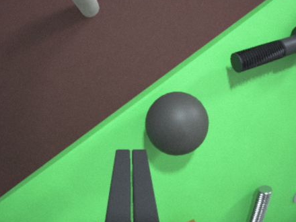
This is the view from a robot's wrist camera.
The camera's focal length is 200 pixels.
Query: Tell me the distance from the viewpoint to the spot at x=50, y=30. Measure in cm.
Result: 85.2 cm.
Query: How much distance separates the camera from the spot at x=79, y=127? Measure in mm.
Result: 975 mm.
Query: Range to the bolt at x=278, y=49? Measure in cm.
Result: 13.2 cm.
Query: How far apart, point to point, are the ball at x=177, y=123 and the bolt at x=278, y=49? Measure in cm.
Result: 10.6 cm.
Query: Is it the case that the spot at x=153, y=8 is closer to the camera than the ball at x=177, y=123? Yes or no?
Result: No.
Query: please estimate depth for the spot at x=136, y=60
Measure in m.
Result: 0.941 m.
